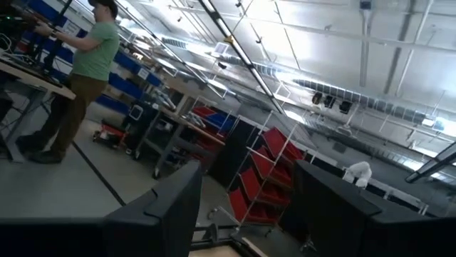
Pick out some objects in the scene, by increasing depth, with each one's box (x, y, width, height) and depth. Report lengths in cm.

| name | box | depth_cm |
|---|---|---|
| wooden workbench | [0, 58, 76, 41] | 165.3 |
| red bin rack | [228, 128, 76, 98] | 298.4 |
| red plastic bin | [263, 128, 40, 33] | 301.5 |
| red plastic bin | [229, 188, 50, 35] | 308.9 |
| red plastic bin | [251, 146, 41, 42] | 316.2 |
| red plastic bin | [241, 168, 48, 38] | 316.8 |
| wooden workbench | [160, 107, 65, 39] | 365.7 |
| red plastic bin | [195, 138, 26, 14] | 409.8 |
| blue storage bin | [114, 51, 25, 23] | 483.4 |
| blue storage bin | [95, 94, 34, 21] | 485.9 |
| blue storage bin | [109, 73, 33, 26] | 486.4 |
| blue storage bin | [206, 113, 28, 19] | 533.8 |
| blue storage bin | [147, 74, 15, 12] | 535.2 |
| red plastic bin | [192, 106, 24, 12] | 542.1 |

